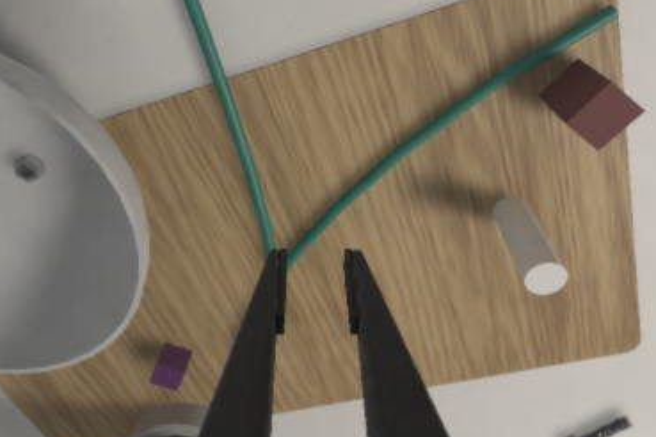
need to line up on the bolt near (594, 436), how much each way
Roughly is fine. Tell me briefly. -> 20 cm right and 25 cm down, roughly.
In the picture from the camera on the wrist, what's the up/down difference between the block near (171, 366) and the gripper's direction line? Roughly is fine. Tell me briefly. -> Just 18 cm down.
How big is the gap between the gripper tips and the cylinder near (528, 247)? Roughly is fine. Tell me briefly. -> Estimated at 14 cm.
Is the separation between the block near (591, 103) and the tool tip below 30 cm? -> yes
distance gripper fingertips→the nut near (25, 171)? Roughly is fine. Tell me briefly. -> 20 cm from the fingertips.
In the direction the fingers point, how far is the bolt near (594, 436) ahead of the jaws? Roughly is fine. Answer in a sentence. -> The bolt near (594, 436) is 9 cm ahead.
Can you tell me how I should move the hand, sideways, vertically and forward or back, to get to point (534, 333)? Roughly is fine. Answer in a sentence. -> 14 cm right, 16 cm down and 11 cm forward to get there.
